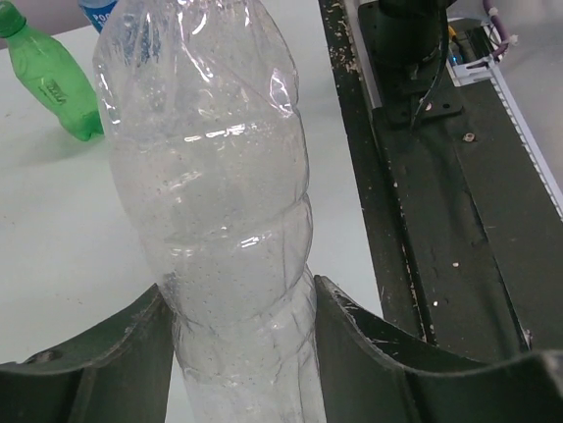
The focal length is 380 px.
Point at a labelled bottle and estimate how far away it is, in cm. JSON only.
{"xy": [197, 74], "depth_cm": 8.9}
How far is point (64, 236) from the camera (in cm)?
42.7
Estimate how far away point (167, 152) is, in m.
0.091
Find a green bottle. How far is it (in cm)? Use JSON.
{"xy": [45, 68], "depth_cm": 40.0}
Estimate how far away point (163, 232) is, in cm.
9.8
